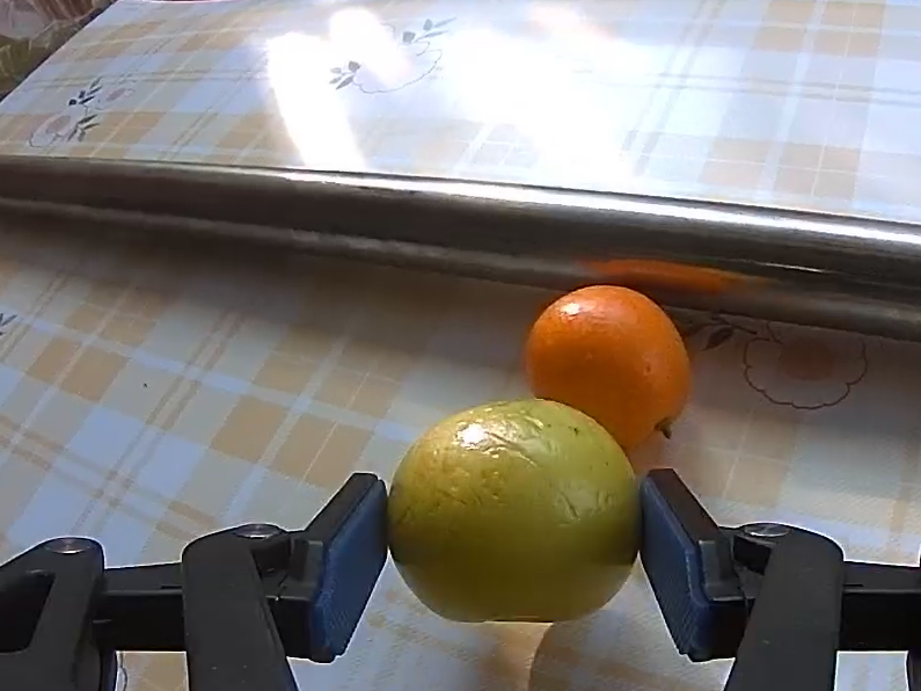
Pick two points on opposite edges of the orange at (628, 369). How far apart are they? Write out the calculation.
Real span ≈ 3.9 cm
Endpoints: (539, 314), (685, 405)
Span in pixels = √((685 − 539)² + (405 − 314)²) = 172 px
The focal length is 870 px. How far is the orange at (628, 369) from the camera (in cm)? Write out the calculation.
Distance = focal length × real span / span in pixels = 870 × 3.9 / 172 = 19.7 cm
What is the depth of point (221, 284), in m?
0.290
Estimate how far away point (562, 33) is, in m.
0.353
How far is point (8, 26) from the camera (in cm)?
76.7
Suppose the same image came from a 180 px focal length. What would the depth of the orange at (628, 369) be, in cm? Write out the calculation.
Distance = focal length × real span / span in pixels = 180 × 3.9 / 172 = 4.1 cm
